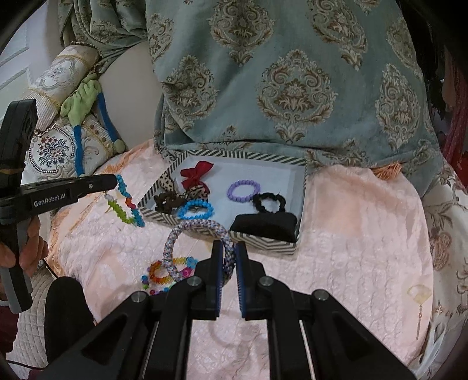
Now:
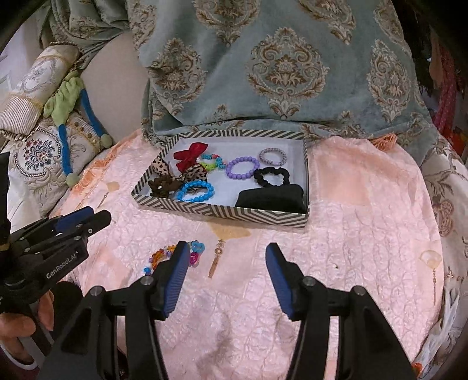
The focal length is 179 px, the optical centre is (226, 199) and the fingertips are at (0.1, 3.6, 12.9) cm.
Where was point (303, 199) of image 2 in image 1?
[296, 228]
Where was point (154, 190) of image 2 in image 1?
[159, 205]
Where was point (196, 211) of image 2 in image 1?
[194, 229]
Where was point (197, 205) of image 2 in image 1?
[196, 223]
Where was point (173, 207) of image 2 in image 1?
[174, 222]
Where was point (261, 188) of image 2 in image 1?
[257, 213]
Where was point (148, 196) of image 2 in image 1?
[152, 210]
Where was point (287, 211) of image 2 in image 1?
[276, 239]
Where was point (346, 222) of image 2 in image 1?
[335, 252]
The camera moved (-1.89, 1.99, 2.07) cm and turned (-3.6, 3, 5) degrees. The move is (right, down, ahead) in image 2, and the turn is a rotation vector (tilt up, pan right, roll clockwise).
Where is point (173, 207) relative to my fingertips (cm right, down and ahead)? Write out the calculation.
In image 1: (174, 222)
Lens distortion: small
Without the rotation = (174, 222) rotated by (3.6, -3, -5) degrees = (166, 216)
Shift in y = 216 - 207 = 9 px, too small to triangulate
Depth by eye ≈ 30.8 cm
Right of the camera ≈ -9.4 cm
Down from the camera ≈ 1.3 cm
Offset = (right, down, depth) - fingertips = (-9.4, 1.3, 30.8) - (0.1, 3.6, 12.9) = (-9.5, -2.3, 17.9) cm
Between the fingers? no
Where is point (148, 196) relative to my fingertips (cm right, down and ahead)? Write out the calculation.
In image 1: (152, 210)
Lens distortion: too large to triangulate
Depth by eye ≈ 30.7 cm
Right of the camera ≈ -14.2 cm
Down from the camera ≈ -0.5 cm
Offset = (right, down, depth) - fingertips = (-14.2, -0.5, 30.7) - (0.1, 3.6, 12.9) = (-14.3, -4.1, 17.8) cm
Between the fingers? no
